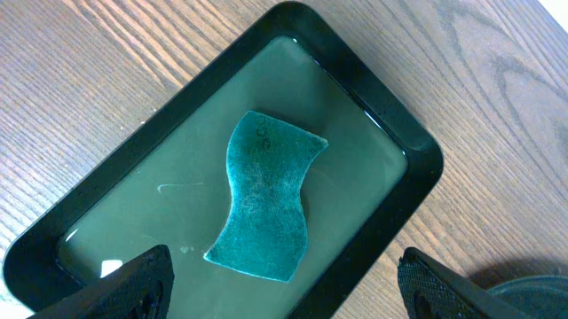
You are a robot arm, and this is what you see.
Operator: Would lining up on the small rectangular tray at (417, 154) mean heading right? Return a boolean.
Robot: True
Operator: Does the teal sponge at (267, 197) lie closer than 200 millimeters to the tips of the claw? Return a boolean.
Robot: True
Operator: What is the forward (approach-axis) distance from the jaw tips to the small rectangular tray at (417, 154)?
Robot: 160 millimeters
